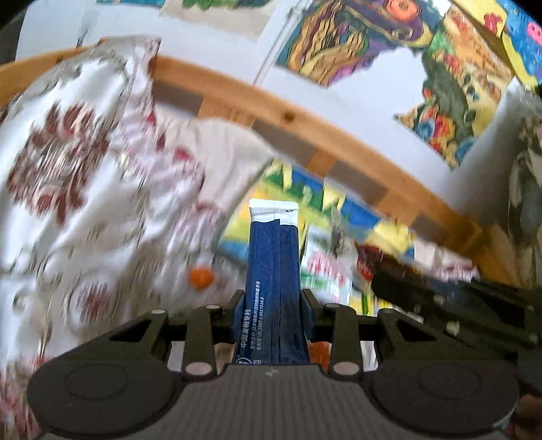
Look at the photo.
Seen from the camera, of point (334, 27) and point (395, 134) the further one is point (395, 134).
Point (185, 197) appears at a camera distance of 35.4 cm.
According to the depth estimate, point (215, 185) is 43.5 cm from the camera.
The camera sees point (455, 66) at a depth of 36.1 cm.
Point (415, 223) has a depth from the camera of 56.7 cm.
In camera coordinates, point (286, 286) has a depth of 14.7 cm.
